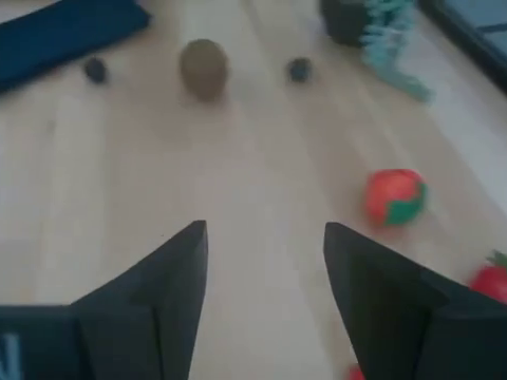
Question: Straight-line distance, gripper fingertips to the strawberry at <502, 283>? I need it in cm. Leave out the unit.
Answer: 20.9

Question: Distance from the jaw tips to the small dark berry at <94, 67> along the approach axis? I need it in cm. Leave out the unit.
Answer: 29.0

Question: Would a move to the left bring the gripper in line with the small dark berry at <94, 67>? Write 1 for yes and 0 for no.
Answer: 1

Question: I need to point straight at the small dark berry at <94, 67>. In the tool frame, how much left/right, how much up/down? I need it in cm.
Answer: 15.5 left, 5.1 up

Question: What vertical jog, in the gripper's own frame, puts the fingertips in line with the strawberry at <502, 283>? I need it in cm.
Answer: 8.1 down

